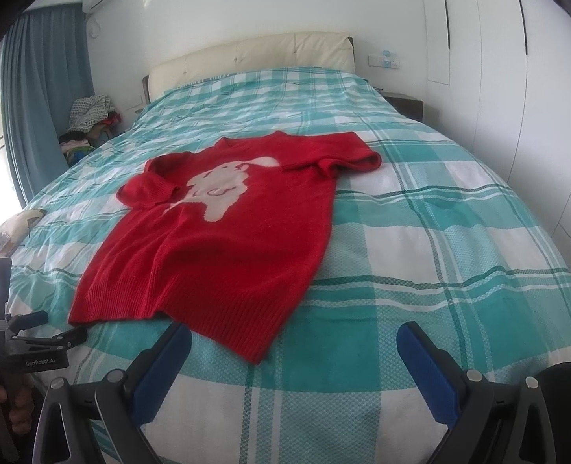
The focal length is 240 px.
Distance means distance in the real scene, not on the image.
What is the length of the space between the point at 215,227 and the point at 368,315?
188mm

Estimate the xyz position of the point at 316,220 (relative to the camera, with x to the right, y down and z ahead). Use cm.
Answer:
(3.3, -1.3, 25.8)

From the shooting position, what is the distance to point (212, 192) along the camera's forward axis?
0.360 metres

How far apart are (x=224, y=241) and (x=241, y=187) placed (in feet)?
0.472

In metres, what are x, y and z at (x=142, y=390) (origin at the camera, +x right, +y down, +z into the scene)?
(-0.048, 0.051, 0.057)

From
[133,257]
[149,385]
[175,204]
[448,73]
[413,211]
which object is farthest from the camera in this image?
[448,73]

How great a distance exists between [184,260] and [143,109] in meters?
1.987

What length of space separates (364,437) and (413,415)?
3.7 cm

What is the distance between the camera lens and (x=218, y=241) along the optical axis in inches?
9.09

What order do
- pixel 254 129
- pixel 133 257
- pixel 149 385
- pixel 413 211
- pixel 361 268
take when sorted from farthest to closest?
pixel 254 129
pixel 413 211
pixel 133 257
pixel 361 268
pixel 149 385

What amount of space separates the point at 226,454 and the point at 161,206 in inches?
12.72

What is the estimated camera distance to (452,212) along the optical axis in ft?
0.860

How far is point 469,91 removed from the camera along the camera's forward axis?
97.6cm

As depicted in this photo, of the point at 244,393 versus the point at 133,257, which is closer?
the point at 244,393

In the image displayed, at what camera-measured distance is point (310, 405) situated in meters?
0.135

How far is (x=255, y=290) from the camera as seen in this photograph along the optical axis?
186 mm

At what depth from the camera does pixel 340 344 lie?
0.162m

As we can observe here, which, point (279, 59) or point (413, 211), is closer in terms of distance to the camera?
point (413, 211)

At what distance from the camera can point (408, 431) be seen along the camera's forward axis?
0.106 m

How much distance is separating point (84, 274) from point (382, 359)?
0.359m

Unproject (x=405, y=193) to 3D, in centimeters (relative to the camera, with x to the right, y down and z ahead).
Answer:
(16.9, -5.7, 31.2)

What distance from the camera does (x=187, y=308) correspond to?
17.6 cm

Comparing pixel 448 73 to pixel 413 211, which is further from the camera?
pixel 448 73
